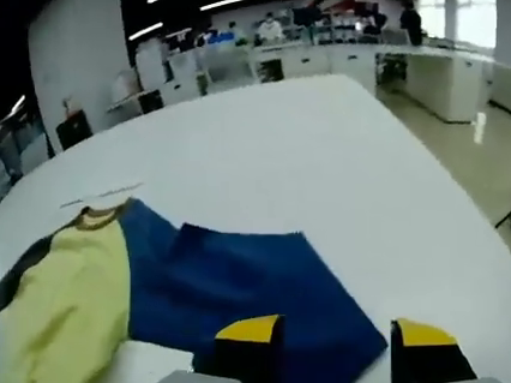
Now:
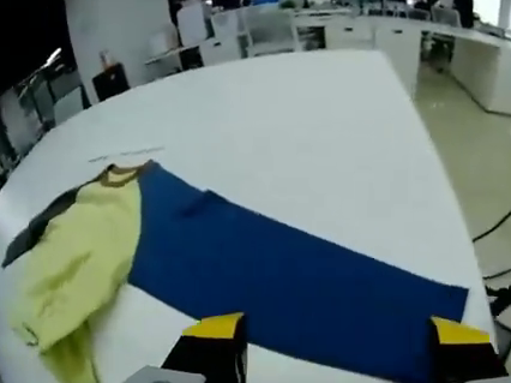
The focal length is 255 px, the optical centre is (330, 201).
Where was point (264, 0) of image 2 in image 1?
[219, 38]
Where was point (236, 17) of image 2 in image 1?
[194, 57]
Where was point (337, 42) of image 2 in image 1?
[295, 74]
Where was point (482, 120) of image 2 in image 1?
[444, 131]
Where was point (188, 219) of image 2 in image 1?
[189, 255]
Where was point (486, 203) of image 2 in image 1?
hidden
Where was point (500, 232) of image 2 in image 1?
hidden
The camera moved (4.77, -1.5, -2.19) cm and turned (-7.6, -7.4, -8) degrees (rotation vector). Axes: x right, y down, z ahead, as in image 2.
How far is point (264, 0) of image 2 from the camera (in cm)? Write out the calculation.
Same point in image 1: (219, 38)
Lens distortion: too large to triangulate
Estimated depth ~ 180.2 cm
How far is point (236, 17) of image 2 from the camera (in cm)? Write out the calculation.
Same point in image 1: (194, 57)
Lens distortion: too large to triangulate
Estimated depth ~ 166.6 cm
